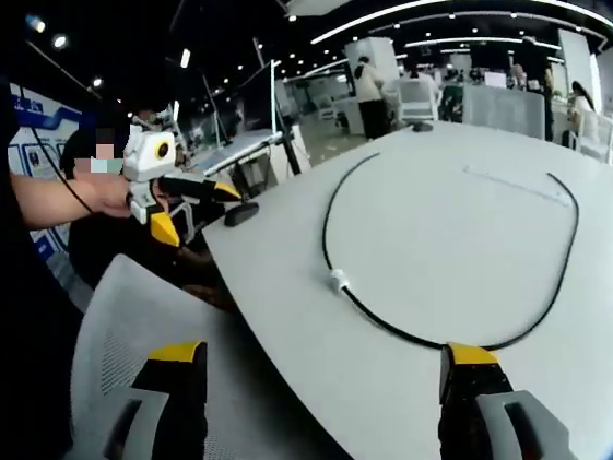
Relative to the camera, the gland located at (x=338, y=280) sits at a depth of 0.297 meters.
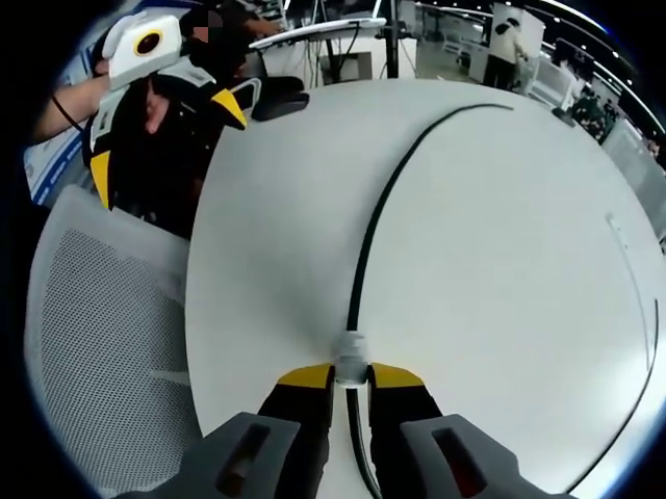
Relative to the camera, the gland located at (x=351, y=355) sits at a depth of 0.107 meters.
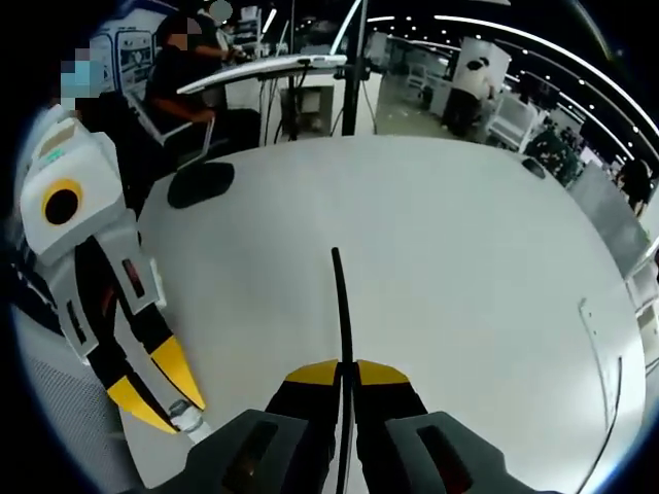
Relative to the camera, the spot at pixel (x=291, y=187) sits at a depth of 0.252 meters.
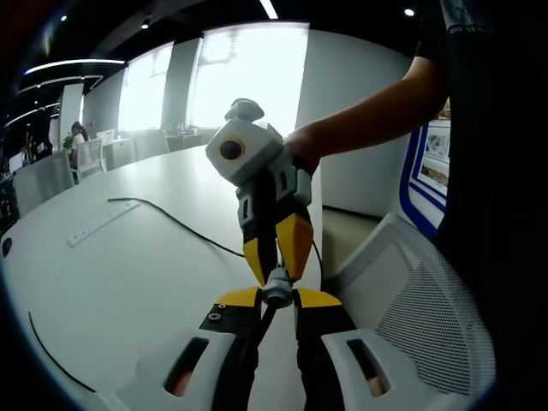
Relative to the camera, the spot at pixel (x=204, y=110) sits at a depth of 2.444 meters.
